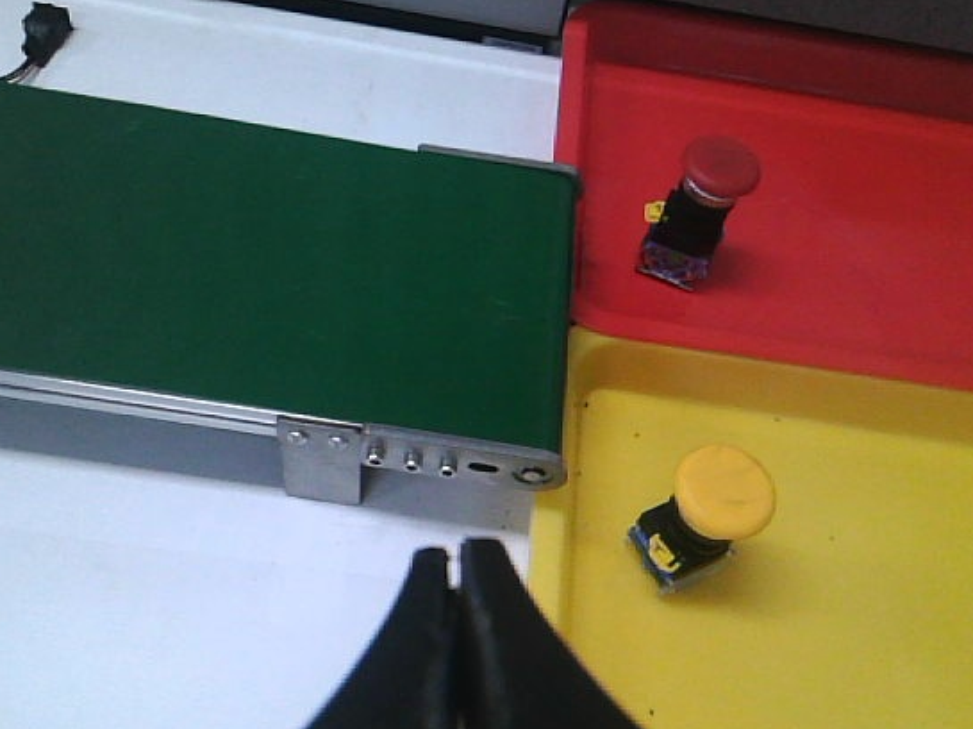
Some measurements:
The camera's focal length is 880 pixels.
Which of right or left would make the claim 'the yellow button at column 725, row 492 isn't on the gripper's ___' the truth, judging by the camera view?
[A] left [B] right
[A] left
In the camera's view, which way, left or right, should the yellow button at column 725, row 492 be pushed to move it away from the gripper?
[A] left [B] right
[B] right
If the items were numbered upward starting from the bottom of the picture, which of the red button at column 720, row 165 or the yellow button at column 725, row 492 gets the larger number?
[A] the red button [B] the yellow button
[A] the red button
